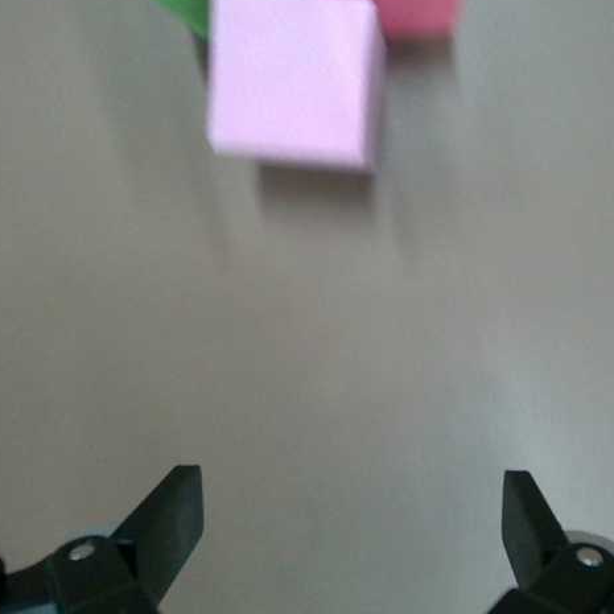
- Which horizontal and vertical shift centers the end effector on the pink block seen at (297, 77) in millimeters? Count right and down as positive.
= -23, -144
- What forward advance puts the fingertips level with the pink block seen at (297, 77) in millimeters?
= 41
